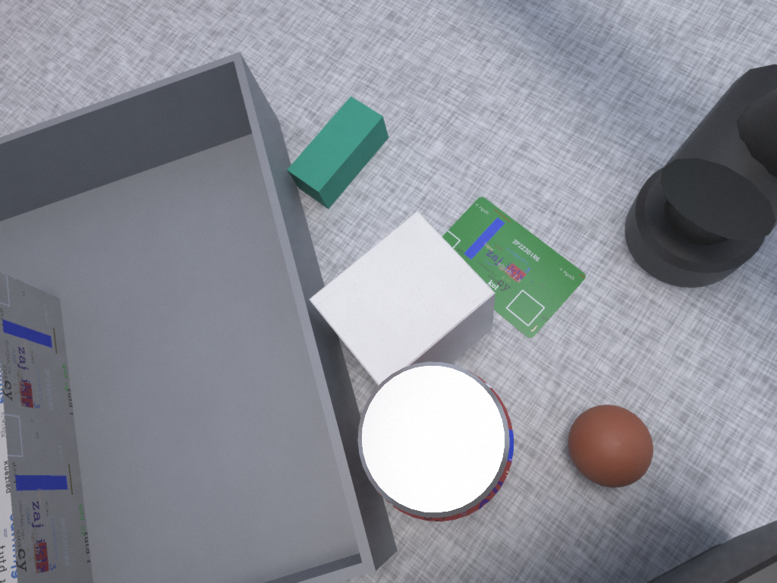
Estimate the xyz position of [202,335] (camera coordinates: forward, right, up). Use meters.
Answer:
(0.391, -0.121, -0.029)

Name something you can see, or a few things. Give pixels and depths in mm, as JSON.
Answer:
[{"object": "jar", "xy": [435, 441], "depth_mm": 234}, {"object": "card", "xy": [514, 266], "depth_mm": 376}]

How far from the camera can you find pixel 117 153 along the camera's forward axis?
41.0 cm

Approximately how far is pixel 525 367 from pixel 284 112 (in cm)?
24.9

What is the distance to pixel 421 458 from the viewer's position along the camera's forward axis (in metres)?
0.233

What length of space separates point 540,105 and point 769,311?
0.629ft

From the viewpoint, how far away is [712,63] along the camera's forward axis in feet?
1.306

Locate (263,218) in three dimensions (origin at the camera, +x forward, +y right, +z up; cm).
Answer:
(41.0, -8.6, 5.0)

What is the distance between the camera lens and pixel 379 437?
238 millimetres

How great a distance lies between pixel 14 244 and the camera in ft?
1.421

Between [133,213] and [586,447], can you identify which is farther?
[133,213]

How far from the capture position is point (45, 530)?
33.0 centimetres

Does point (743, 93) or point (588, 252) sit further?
point (588, 252)

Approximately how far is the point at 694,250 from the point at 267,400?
0.264 m

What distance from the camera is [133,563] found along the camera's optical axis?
0.355m

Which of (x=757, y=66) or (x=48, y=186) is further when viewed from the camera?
(x=48, y=186)

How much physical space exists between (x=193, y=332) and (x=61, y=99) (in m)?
0.234

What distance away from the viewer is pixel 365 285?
0.305 metres
